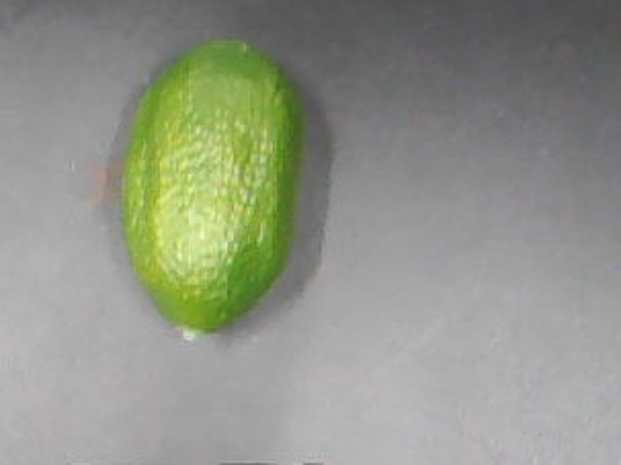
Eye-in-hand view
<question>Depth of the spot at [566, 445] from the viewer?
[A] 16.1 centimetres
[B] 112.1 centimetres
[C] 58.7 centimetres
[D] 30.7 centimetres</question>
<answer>D</answer>
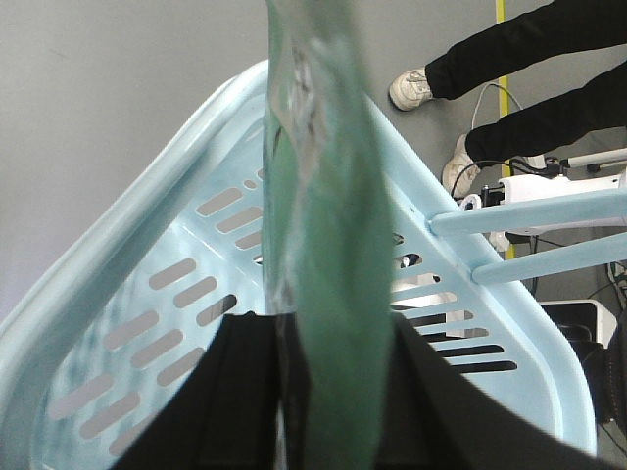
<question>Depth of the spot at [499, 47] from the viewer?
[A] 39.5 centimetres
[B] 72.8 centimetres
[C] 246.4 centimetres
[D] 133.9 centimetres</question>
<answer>D</answer>
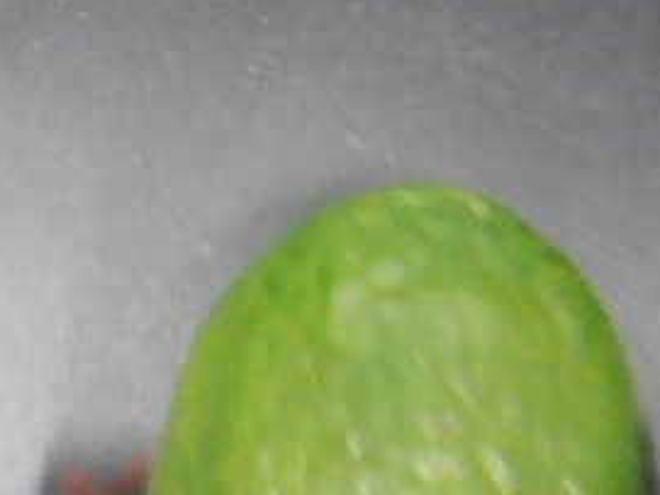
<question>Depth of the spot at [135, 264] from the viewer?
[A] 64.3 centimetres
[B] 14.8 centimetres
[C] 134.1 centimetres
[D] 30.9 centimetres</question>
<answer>B</answer>
